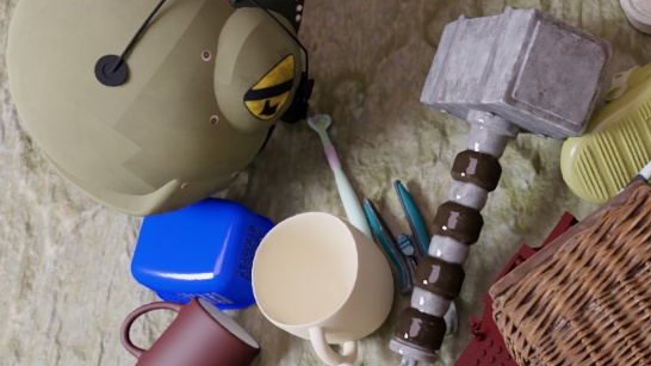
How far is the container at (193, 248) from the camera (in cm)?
97.3
